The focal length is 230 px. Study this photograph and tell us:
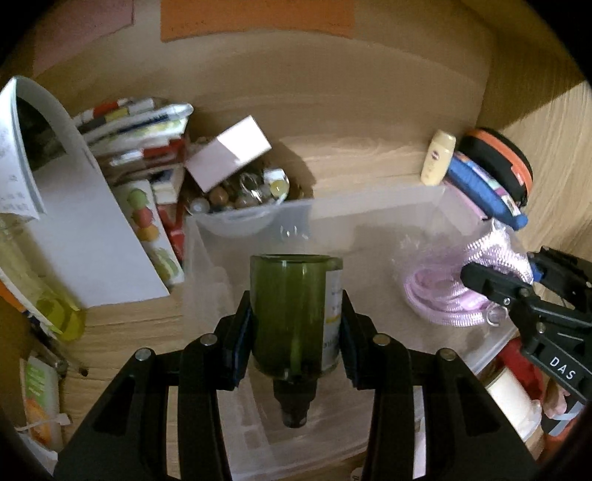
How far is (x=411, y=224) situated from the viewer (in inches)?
9.47

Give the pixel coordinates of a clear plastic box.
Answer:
[370, 208]

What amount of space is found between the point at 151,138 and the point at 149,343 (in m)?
0.17

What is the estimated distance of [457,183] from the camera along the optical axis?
0.30 metres

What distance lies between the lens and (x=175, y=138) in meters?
0.12

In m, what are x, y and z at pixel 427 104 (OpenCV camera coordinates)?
(0.207, -0.213, 0.267)

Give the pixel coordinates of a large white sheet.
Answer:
[88,229]

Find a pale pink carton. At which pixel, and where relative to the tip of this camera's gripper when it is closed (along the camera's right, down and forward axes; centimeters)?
(229, 151), offset (-5.6, -10.9, 4.6)

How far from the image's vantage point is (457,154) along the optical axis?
0.986 ft

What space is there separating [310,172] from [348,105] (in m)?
0.11

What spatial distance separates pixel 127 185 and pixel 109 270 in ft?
0.26

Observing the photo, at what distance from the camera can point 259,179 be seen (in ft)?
0.70

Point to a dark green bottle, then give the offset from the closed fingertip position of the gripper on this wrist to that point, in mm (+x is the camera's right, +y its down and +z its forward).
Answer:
[292,314], offset (-1, -7, -48)

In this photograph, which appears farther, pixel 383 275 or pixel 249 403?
pixel 383 275

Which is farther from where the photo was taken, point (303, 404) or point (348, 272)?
point (348, 272)

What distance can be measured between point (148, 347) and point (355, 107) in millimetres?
350

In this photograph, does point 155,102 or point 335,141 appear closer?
point 155,102

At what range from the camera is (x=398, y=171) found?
1.152 ft

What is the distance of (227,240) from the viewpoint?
167mm

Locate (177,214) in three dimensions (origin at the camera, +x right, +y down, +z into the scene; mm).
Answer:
(-102, -22, 177)

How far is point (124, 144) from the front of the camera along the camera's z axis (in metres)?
0.11

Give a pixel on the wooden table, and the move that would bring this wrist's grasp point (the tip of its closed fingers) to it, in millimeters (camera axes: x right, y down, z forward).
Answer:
[122,332], offset (-164, 54, 25)
